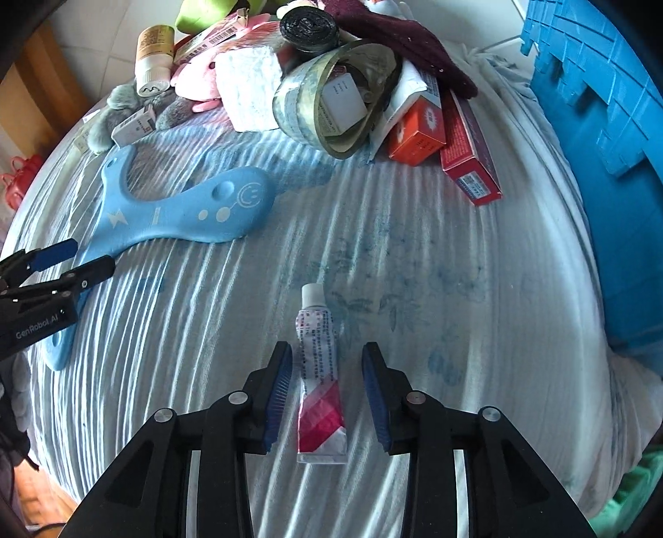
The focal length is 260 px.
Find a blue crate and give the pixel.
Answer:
[601, 124]

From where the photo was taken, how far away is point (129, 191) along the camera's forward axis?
177mm

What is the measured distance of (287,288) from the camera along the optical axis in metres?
0.137

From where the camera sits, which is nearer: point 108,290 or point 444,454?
point 444,454

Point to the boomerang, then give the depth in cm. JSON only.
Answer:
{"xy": [178, 219], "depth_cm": 14.4}

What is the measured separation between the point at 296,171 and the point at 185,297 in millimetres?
112

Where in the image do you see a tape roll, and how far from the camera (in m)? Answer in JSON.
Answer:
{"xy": [332, 99], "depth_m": 0.124}

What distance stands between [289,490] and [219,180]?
18.9cm

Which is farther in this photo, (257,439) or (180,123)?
(180,123)

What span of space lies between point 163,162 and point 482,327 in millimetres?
290

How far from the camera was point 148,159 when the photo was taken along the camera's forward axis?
0.195 m

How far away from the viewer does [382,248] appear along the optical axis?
0.143 metres

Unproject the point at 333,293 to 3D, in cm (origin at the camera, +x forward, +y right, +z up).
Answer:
(13.5, 0.3, -0.6)

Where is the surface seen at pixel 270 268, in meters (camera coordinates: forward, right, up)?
(0.141, -0.032, 0.008)

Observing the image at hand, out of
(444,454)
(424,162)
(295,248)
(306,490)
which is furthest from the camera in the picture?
(424,162)

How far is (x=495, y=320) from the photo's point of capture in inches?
4.89

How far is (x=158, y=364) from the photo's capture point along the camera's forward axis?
122 millimetres

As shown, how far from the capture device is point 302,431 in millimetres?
104

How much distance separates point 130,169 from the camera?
19.2 cm

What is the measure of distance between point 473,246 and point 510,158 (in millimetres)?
123
